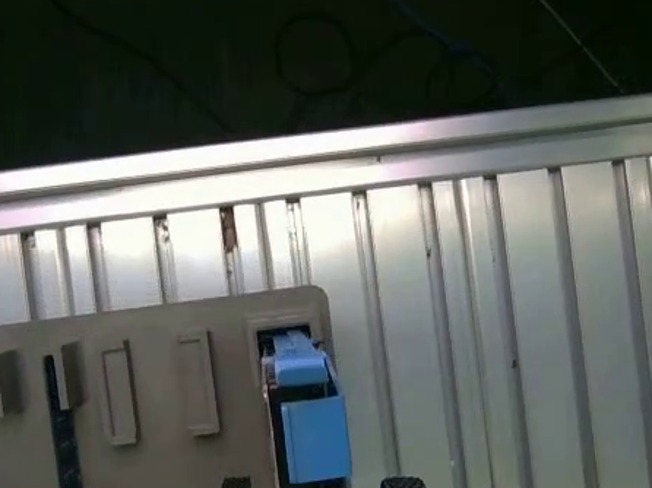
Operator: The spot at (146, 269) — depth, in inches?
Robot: About 13.3 inches from the camera.
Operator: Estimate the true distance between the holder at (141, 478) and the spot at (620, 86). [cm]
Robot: Best guess: 127.5 centimetres.
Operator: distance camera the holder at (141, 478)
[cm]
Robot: The depth is 32.1 centimetres.
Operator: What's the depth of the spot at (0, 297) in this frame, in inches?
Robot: That's 13.0 inches.
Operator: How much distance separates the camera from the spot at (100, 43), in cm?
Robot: Roughly 117.4 centimetres.
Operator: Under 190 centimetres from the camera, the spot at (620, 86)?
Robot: Yes
